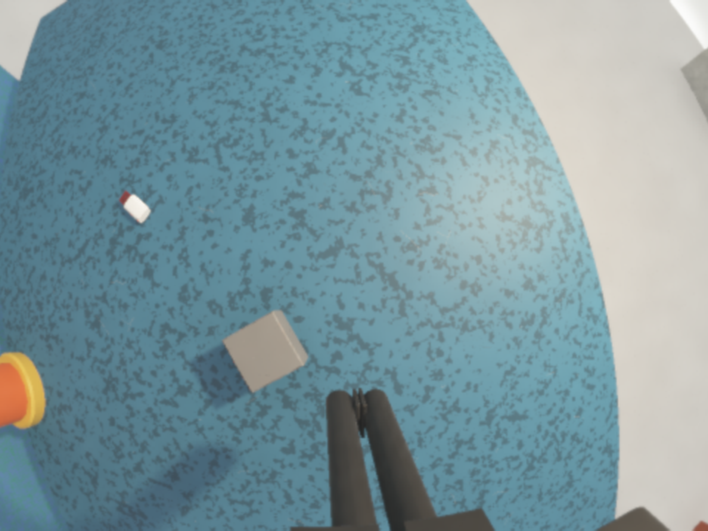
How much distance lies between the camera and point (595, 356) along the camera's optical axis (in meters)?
0.282

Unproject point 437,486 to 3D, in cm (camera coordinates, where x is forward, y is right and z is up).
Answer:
(25.7, 8.0, -20.1)

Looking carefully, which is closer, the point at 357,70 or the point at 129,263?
the point at 129,263

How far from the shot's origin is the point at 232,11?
0.309 m

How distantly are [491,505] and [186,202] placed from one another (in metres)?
0.416

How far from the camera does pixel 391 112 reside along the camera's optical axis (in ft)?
0.982

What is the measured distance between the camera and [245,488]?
24.5cm

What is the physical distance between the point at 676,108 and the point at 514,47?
1407 mm

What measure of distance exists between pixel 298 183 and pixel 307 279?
3.31 inches

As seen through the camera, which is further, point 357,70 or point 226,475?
point 357,70

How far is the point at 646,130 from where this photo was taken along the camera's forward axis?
4.118 ft

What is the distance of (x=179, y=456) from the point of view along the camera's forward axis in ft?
0.802

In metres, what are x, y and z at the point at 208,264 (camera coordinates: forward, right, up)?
(0.270, -0.124, 0.001)

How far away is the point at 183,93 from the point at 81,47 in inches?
9.66

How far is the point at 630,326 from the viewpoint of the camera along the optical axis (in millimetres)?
1097

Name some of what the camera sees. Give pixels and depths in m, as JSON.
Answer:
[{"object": "plug", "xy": [134, 207], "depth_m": 0.262}, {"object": "block", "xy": [266, 350], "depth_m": 0.222}]

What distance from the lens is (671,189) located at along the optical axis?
1.220 metres

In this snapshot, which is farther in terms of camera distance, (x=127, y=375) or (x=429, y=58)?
(x=429, y=58)
